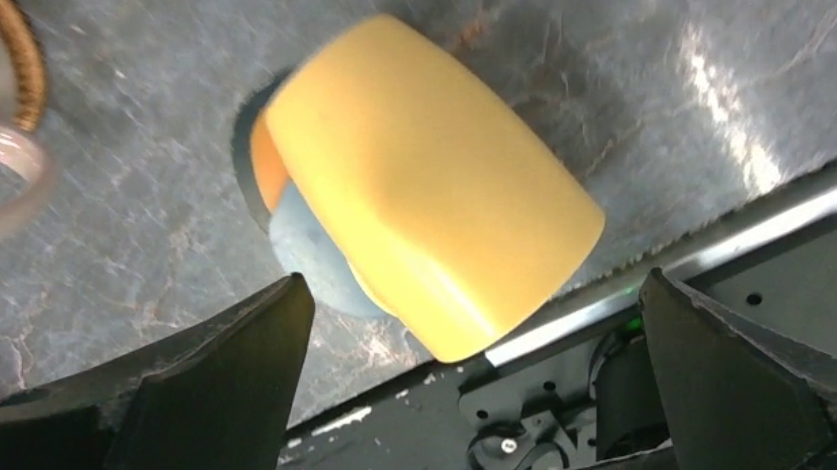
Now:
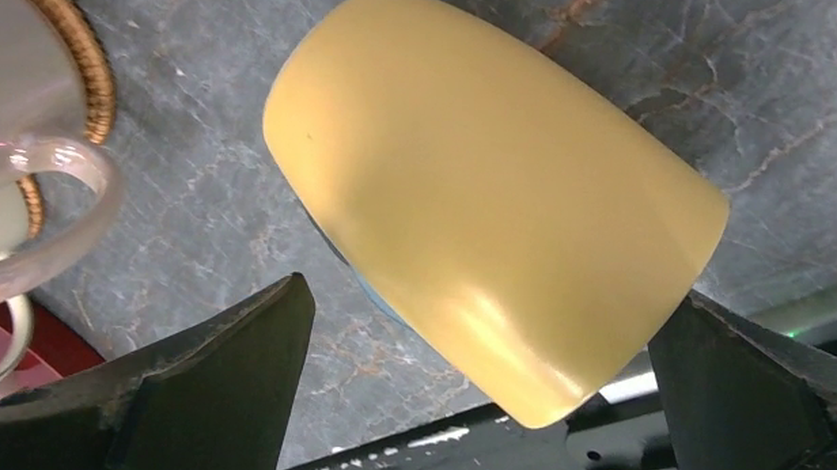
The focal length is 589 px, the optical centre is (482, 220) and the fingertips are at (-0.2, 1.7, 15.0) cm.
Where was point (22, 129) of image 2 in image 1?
out of view
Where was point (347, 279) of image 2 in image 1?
[266, 265]
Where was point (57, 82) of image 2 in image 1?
out of view
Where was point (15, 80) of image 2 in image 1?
out of view
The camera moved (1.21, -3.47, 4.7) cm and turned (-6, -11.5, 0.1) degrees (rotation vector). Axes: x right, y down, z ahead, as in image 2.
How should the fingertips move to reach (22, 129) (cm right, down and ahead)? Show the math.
Match in image 1: out of view, so can't triangulate
Estimated depth ≈ 21.6 cm
Right of the camera ≈ -17.1 cm
Down from the camera ≈ -3.4 cm
Offset = (right, down, depth) − fingertips = (-17.1, -3.4, 21.6) − (-0.2, 1.7, 15.0) = (-16.9, -5.1, 6.6) cm
If I closed now, would that point be between the fingertips? no
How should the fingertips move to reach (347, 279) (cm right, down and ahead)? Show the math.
Match in image 1: (266, 265)
Lens distortion: small
Corrected for the turn = (266, 265) rotated by (6, 11.5, -0.1) degrees = (393, 203)
Disparity in y = 203 − 279 = -76 px
Pixels from centre = 203 − 220 = -17 px
Depth = (focal length × move down − pixels from centre × move ahead) / disparity = (589 × (-3.47) − (-17) × 4.7) / (-76) = (-2043.83 − (-79.9)) / (-76) = -1963.93 / (-76) = 25.8 cm
Right of the camera = (x − centre x) × depth / focal length = (347 − 482) × 25.8 / 589 = -5.9 cm
Down from the camera = (y − centre y) × depth / focal length = (279 − 220) × 25.8 / 589 = 2.6 cm
Offset = (right, down, depth) − fingertips = (-5.9, 2.6, 25.8) − (-0.2, 1.7, 15.0) = (-5.7, 0.9, 10.8) cm
If I closed now, would that point be between the fingertips? no
